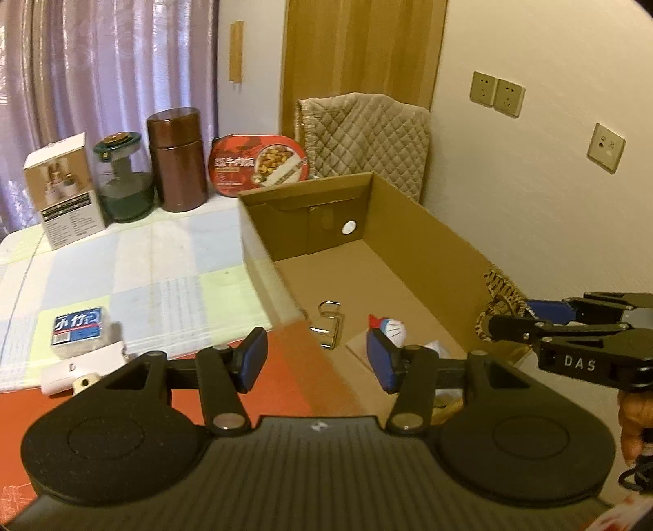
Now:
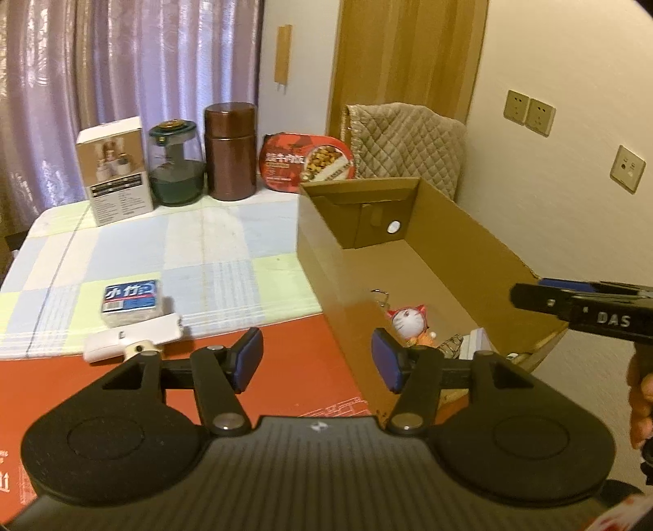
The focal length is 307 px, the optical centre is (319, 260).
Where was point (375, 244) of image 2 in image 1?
[330, 248]
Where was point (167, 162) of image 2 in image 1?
[113, 178]
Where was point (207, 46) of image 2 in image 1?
[162, 50]
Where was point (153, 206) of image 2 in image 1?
[105, 224]
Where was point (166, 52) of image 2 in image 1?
[122, 60]
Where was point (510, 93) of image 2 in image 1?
[476, 74]
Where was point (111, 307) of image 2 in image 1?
[60, 339]
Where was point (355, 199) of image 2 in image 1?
[301, 202]
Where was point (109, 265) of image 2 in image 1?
[63, 291]
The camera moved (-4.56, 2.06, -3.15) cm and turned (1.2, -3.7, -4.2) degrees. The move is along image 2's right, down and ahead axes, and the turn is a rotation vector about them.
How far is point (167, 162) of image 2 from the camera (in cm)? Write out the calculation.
Same point in image 1: (113, 178)
Lens distortion: too large to triangulate
Depth ~ 51.7 cm
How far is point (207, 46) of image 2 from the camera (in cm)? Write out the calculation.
Same point in image 1: (162, 50)
Lens distortion: too large to triangulate
Depth ~ 103.2 cm
